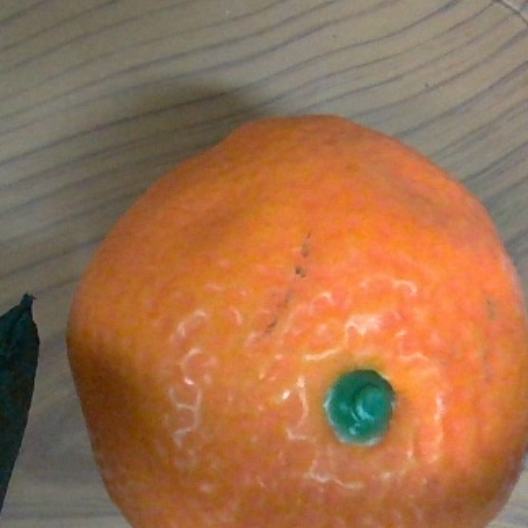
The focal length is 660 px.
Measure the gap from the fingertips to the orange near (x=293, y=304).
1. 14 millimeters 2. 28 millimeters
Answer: 2. 28 millimeters
